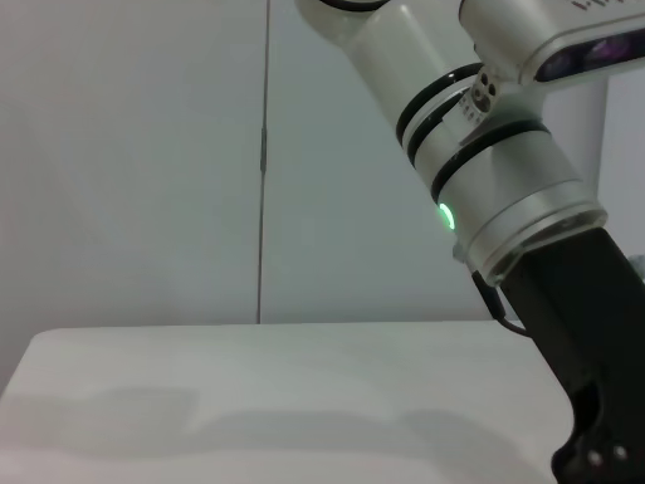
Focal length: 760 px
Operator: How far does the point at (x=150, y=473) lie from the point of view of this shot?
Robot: 0.468 metres
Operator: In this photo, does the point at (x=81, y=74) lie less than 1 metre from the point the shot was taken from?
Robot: Yes
